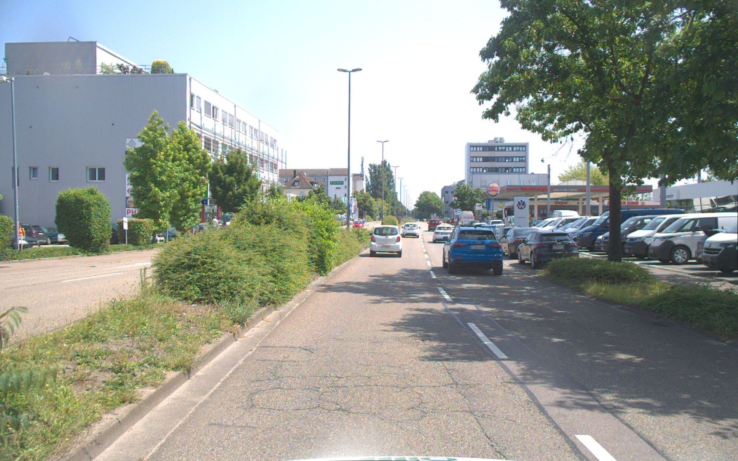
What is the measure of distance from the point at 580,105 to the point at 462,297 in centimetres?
970

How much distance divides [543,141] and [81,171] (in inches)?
1876

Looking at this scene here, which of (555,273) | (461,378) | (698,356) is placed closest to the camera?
(461,378)

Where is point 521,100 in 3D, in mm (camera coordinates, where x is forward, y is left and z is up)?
(22969, -5424, 4463)

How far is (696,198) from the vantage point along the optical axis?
50.9 meters

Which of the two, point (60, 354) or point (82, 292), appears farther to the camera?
point (82, 292)

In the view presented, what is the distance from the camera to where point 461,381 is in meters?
6.47

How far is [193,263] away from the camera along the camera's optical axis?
9686 millimetres

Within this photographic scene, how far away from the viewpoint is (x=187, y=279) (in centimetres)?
948

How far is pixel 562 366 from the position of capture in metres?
7.28

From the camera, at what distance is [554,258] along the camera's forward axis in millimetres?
23775

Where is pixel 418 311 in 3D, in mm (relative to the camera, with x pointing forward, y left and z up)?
(11804, -823, -1543)

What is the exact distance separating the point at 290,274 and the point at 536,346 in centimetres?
509

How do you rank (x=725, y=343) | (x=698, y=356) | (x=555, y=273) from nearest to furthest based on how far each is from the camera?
(x=698, y=356) → (x=725, y=343) → (x=555, y=273)

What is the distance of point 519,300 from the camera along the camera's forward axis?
46.4 feet

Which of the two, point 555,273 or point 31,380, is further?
point 555,273

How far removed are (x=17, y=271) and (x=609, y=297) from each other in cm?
1843

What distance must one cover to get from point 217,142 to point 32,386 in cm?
6492

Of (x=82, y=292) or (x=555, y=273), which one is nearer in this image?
(x=82, y=292)

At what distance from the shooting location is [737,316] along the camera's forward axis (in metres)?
9.59

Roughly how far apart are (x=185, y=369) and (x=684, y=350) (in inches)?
260

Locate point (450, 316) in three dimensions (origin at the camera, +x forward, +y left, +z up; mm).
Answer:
(11328, -1378, -1564)

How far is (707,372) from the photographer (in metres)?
7.16
